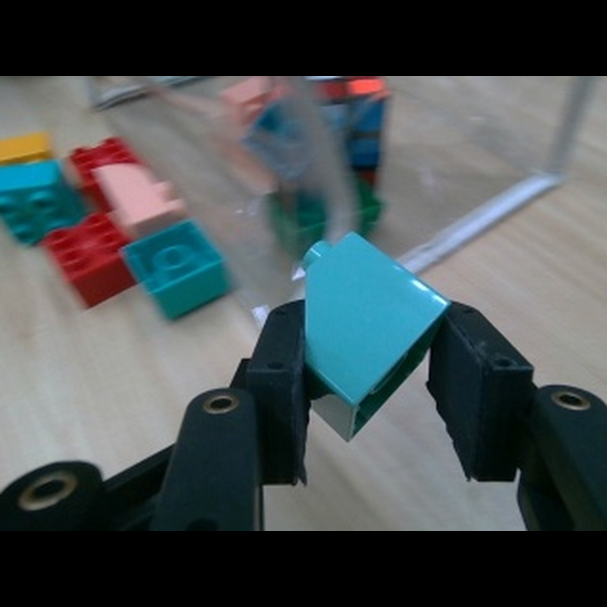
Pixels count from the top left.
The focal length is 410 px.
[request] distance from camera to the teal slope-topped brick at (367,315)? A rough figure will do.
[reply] It's about 76 mm away.
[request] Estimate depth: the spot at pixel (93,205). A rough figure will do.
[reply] Depth: 226 mm.
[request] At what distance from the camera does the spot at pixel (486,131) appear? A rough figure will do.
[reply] Around 272 mm.
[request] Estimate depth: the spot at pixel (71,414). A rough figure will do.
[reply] About 159 mm.
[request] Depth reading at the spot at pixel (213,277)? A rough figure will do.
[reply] Maybe 177 mm.
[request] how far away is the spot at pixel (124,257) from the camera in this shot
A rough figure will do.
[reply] About 183 mm.
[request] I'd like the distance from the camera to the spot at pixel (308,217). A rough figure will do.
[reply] About 186 mm.
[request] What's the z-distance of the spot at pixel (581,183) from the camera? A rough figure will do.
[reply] About 235 mm.
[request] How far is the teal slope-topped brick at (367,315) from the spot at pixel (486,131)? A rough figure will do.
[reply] I'd say 257 mm.
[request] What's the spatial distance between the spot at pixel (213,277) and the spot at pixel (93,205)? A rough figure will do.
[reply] Looks like 96 mm.
